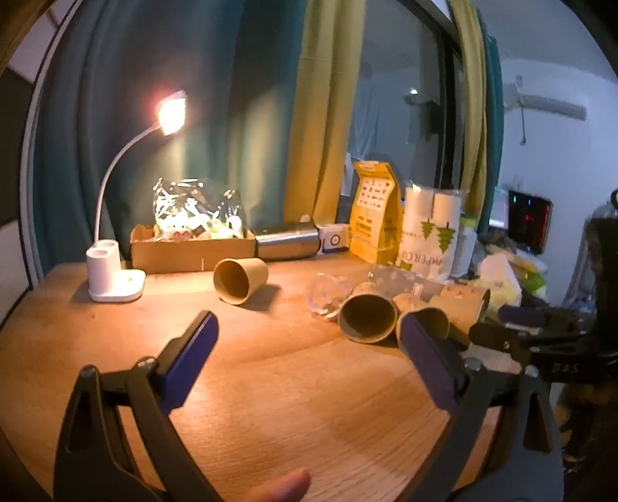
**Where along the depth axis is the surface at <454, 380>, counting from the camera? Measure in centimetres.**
6.1 cm.

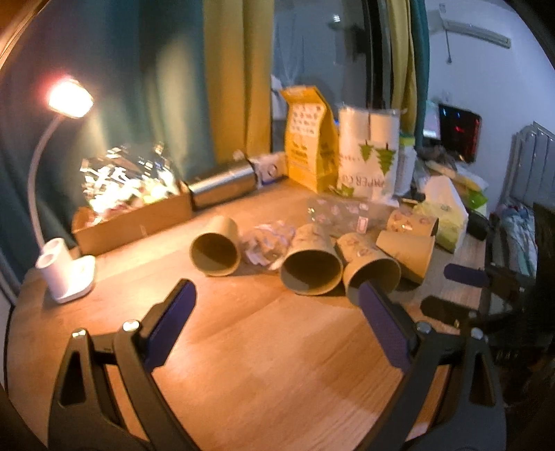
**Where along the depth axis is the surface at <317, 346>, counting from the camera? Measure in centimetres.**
19.4 cm.

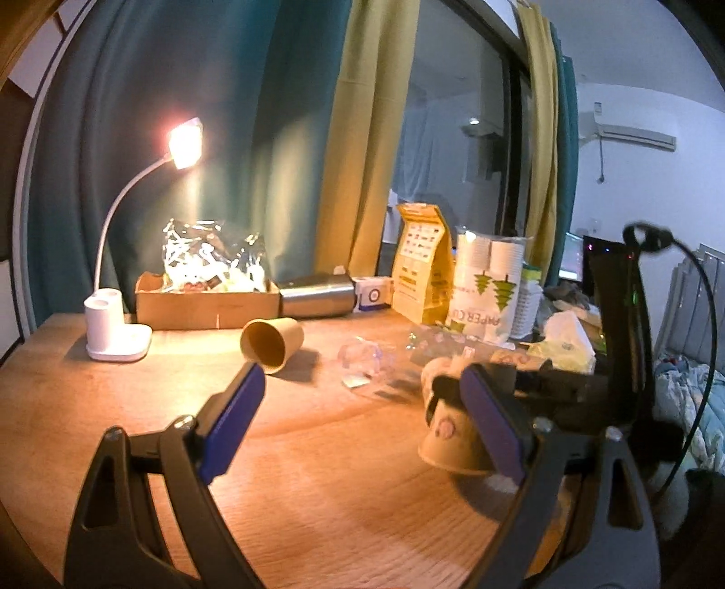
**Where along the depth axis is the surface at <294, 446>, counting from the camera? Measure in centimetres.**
21.9 cm.

